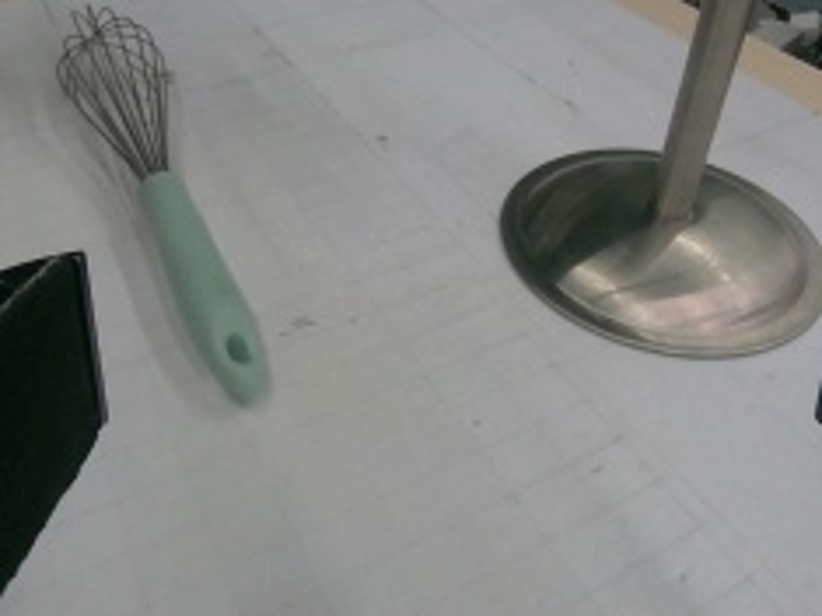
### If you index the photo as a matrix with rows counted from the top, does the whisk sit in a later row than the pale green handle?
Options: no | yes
no

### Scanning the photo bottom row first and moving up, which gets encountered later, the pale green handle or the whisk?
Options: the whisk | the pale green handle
the whisk

